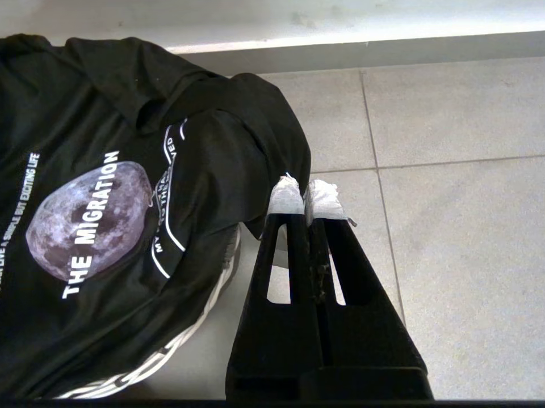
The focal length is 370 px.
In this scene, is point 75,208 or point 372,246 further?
point 372,246

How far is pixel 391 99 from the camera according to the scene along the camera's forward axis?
2.431ft

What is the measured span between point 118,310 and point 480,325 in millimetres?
574

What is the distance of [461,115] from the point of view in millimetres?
724

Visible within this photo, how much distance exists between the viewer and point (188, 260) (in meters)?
0.28

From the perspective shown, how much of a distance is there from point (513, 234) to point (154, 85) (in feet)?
2.11

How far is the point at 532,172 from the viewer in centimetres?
68.3

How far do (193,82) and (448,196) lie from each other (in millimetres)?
532

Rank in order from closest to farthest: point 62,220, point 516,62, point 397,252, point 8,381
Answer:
point 8,381, point 62,220, point 397,252, point 516,62

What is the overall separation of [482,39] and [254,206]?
69.3 centimetres

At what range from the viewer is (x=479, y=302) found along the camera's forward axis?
61.5cm

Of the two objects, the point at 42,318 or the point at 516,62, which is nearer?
the point at 42,318

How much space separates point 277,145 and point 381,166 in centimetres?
45.7

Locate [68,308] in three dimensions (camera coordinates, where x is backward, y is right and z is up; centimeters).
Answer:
(-30.6, -17.1, -8.8)

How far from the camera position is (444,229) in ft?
2.15

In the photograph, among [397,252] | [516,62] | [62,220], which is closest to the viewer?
[62,220]

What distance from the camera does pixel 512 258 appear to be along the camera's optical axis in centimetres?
63.6

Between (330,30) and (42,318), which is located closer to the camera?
(42,318)

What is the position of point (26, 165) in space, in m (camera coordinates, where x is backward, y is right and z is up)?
(-0.371, -0.250, 0.039)

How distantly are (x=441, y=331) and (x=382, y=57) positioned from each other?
52.8cm

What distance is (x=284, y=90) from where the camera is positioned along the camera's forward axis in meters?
0.75

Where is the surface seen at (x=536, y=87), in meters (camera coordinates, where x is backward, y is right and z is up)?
(-0.738, 0.537, 0.237)

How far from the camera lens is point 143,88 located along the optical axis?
0.34 metres
